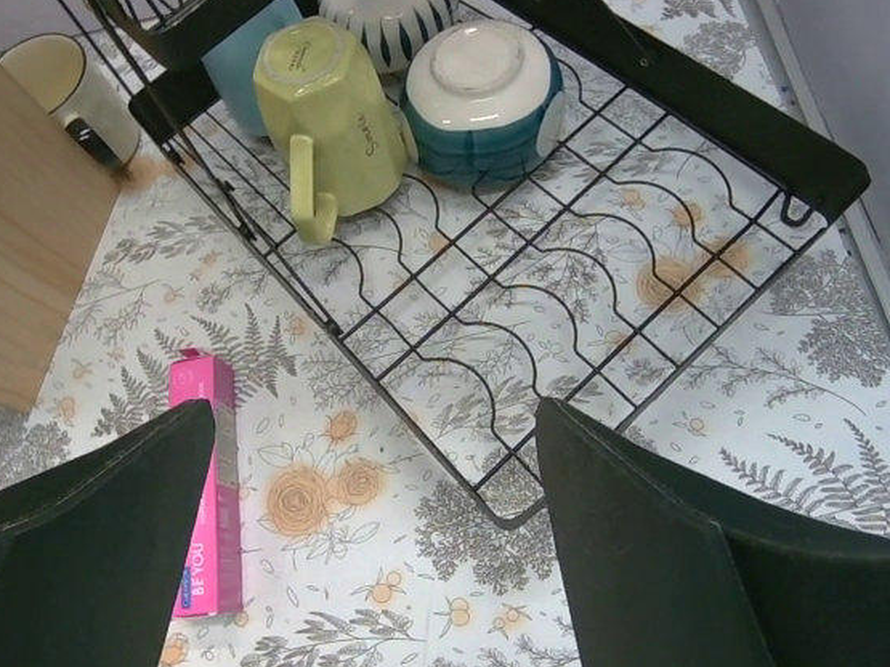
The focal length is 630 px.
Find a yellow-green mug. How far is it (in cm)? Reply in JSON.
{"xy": [332, 124], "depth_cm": 36.7}
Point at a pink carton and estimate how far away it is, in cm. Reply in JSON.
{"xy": [210, 581], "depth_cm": 36.0}
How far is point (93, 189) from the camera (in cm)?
49.9
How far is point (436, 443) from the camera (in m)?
0.401
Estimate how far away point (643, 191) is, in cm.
41.8
